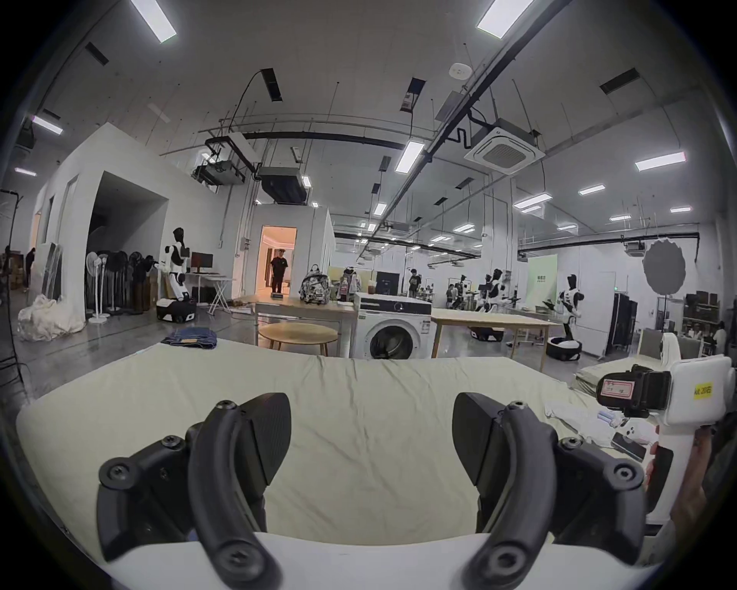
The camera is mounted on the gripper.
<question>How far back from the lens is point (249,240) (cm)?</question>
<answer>approx. 596.1 cm</answer>
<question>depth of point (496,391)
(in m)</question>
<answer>approx. 0.762 m</answer>
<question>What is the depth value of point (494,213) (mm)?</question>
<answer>approx. 6183 mm</answer>
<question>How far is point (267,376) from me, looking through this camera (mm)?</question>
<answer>approx. 730 mm</answer>
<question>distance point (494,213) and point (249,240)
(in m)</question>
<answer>approx. 7.929 m</answer>
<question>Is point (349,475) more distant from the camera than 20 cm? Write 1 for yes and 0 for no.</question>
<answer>1</answer>
